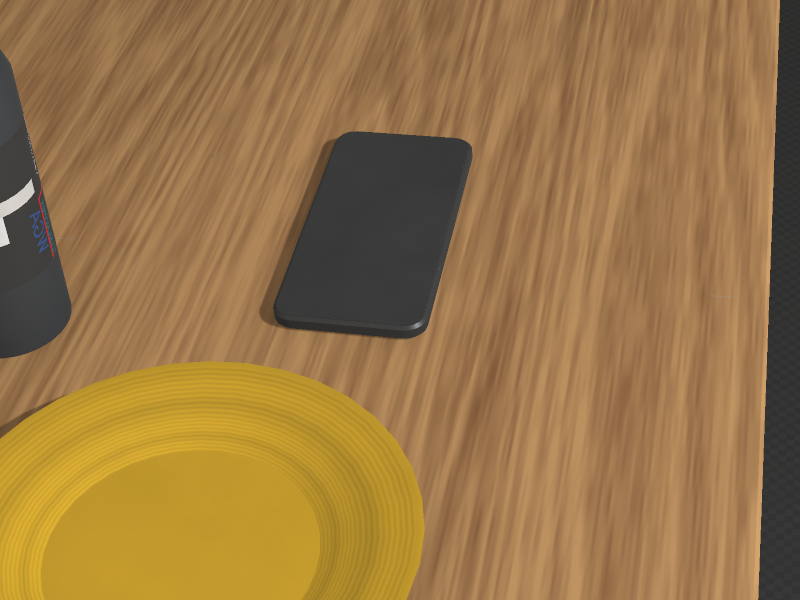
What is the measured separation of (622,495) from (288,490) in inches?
5.61

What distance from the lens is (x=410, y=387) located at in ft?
2.38

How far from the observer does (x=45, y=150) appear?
88.5cm

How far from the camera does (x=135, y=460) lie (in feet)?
2.28

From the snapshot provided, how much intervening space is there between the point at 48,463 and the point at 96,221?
7.29 inches

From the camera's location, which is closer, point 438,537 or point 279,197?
point 438,537

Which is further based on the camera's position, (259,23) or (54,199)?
(259,23)

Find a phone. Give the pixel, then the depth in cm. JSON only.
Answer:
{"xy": [376, 236], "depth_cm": 79.8}

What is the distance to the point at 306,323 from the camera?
755 millimetres

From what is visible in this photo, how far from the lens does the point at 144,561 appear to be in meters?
0.65

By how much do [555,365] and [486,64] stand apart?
0.851 feet

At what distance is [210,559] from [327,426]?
8.1cm

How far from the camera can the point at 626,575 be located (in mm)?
638

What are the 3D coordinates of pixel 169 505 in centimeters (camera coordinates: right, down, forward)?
(-9.8, 8.8, 67.4)

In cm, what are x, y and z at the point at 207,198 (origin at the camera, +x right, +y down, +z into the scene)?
(-10.3, -5.4, 84.3)

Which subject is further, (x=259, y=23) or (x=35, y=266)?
(x=259, y=23)

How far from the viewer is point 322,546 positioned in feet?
2.14

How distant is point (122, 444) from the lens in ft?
2.29
